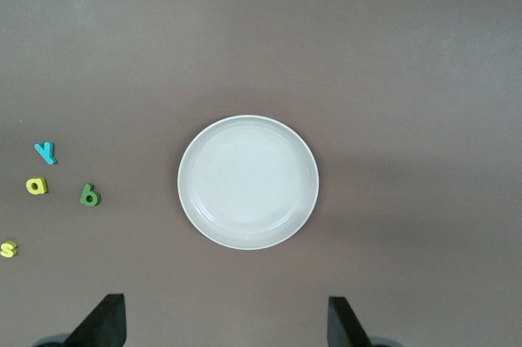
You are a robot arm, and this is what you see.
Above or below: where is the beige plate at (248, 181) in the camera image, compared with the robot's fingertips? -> Above.
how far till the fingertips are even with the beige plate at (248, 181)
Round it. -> 35 cm.
